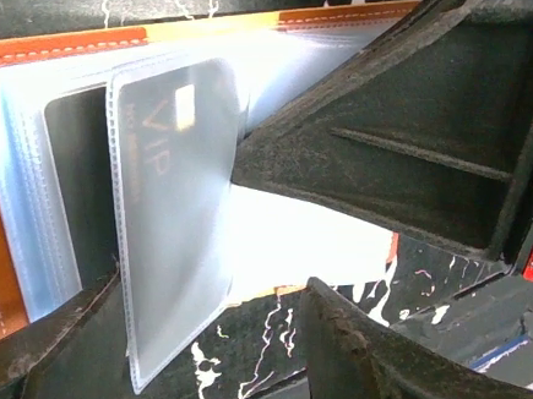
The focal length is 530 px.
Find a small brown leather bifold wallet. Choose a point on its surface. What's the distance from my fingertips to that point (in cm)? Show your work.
Where the fingertips would meet: at (211, 282), depth ≈ 14.9 cm
Small brown leather bifold wallet: at (90, 123), depth ≈ 14.4 cm
Ahead = object depth - fingertip depth = 14.4 - 14.9 = -0.5 cm
Right of the fingertips ≈ -3.3 cm
Down from the fingertips ≈ -4.4 cm
Total distance = √(ahead² + right² + down²) = √((-0.5)² + (-3.3)² + (-4.4)²) = 5.5 cm
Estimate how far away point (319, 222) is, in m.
0.204
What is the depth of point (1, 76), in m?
0.128
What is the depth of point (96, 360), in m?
0.113
